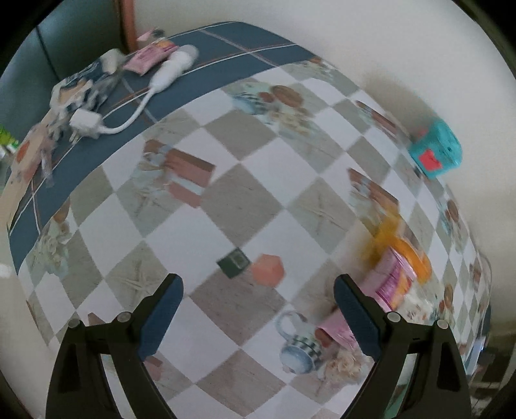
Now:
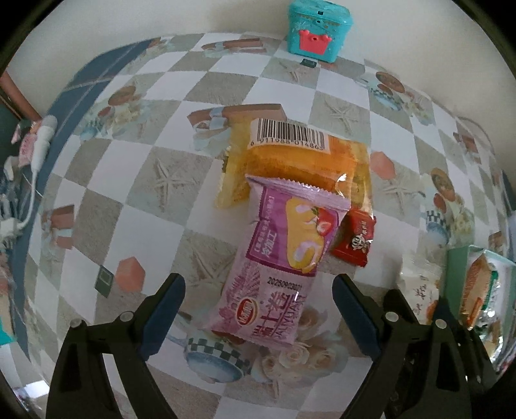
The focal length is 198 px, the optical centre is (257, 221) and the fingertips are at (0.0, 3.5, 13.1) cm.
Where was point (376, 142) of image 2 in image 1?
[429, 254]
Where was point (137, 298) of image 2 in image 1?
[268, 291]
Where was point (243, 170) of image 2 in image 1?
[386, 245]
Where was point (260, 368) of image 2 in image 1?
[325, 367]
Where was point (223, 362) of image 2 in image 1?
[307, 358]
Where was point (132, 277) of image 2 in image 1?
[271, 273]
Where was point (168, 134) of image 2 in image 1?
[331, 174]
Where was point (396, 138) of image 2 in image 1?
[439, 255]
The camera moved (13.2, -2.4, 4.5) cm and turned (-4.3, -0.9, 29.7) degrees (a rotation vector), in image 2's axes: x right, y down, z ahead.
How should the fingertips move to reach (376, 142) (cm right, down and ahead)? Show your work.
Match in image 1: (429, 254)
Lens distortion: too large to triangulate
Depth ≈ 16.2 cm
Right of the camera ≈ 12.0 cm
Down from the camera ≈ -8.0 cm
Offset = (right, down, depth) - fingertips = (12.0, -8.0, 16.2) - (0.0, 3.5, 13.1) = (12.0, -11.5, 3.1) cm
Between the fingers? no
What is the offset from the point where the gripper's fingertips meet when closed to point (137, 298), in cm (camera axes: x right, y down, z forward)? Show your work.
Match in image 1: (268, 291)
Lens distortion: too large to triangulate
Depth ≈ 12.7 cm
Right of the camera ≈ -9.4 cm
Down from the camera ≈ 6.0 cm
Offset = (right, down, depth) - fingertips = (-9.4, 6.0, 12.7) - (0.0, 3.5, 13.1) = (-9.4, 2.5, -0.4) cm
Between the fingers? no
